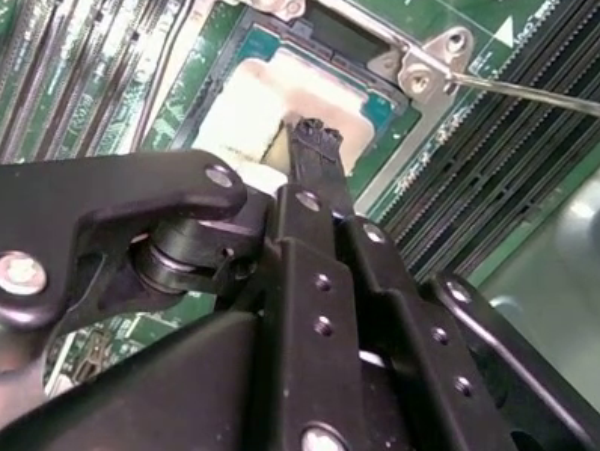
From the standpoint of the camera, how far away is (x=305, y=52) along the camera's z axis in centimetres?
15.4

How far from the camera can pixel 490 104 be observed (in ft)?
0.546

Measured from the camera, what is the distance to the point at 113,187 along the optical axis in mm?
93

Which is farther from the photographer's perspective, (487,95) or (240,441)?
(487,95)

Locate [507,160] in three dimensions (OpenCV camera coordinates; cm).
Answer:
(6.1, -1.9, 18.1)

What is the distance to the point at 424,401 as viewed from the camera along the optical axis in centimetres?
8.4

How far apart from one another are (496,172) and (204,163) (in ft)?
0.338

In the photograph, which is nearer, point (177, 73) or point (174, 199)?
point (174, 199)

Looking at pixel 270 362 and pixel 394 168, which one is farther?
pixel 394 168

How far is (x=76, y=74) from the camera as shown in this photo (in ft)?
0.508

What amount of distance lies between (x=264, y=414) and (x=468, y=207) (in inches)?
5.38

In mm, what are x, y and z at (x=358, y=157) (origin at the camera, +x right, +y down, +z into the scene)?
(17, -20, 176)

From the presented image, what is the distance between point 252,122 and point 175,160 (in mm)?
54

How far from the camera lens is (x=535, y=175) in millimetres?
185

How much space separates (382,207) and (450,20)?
5.9 cm

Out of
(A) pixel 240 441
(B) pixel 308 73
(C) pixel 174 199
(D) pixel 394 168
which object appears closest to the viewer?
(A) pixel 240 441

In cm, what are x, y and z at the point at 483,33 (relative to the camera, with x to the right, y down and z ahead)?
(4.9, -5.1, 15.9)

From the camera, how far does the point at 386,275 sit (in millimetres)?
115

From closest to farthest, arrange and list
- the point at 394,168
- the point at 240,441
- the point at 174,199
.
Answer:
the point at 240,441 < the point at 174,199 < the point at 394,168

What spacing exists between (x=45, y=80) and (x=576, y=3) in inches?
5.46

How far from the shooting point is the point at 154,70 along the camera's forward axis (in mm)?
157

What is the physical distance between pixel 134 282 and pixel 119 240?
15 mm

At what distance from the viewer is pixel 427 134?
0.176 meters
